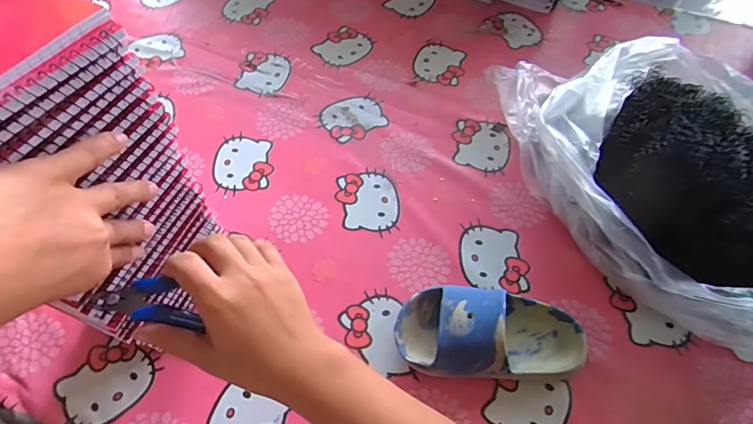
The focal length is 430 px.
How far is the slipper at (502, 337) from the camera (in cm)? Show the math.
Opposite edges: (394, 329), (585, 335)
Actual size across the view: about 18.0 cm
Apparent size = sqrt((585 - 394)^2 + (335 - 329)^2) = 191 px
Depth = focal length * actual size / apparent size = 430 * 18.0 / 191 = 40.5 cm
